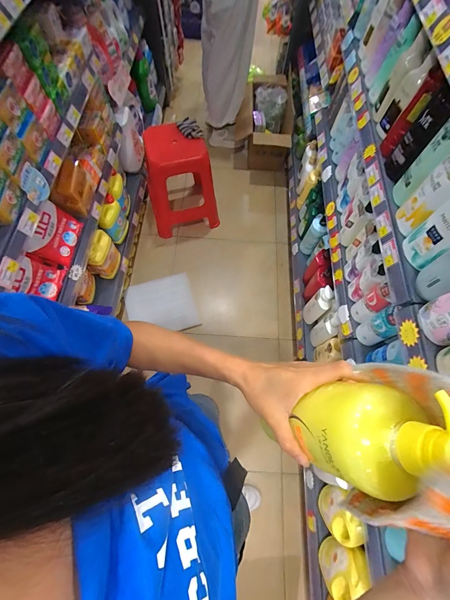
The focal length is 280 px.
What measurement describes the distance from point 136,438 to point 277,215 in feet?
5.433

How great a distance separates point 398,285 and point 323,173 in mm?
722

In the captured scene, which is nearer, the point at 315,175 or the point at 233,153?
the point at 315,175

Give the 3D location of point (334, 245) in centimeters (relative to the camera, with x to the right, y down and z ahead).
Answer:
(42.2, -20.9, 106.5)

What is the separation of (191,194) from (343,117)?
92.5 cm

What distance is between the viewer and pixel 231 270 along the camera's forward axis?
64.09 inches

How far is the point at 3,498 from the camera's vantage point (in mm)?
151

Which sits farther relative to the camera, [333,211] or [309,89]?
[309,89]

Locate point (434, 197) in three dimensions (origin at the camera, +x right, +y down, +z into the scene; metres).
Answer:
(0.453, -0.222, 0.596)

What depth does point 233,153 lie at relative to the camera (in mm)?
1864

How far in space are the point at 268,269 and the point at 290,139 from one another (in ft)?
2.584

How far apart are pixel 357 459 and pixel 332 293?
3.046 feet

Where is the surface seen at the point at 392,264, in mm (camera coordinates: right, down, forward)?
(429, -92, 706)

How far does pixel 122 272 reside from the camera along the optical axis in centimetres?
140.5

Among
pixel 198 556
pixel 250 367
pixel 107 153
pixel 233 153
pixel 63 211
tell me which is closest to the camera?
pixel 198 556

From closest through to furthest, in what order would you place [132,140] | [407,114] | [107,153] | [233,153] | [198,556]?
1. [198,556]
2. [407,114]
3. [107,153]
4. [132,140]
5. [233,153]

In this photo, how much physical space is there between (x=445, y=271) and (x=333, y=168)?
2.547ft

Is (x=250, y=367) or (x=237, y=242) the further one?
(x=237, y=242)

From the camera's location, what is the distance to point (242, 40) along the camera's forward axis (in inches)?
51.64

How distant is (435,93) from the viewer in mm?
616

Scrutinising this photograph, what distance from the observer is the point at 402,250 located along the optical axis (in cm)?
68.2

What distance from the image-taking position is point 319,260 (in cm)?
121.7

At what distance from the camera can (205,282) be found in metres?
1.639
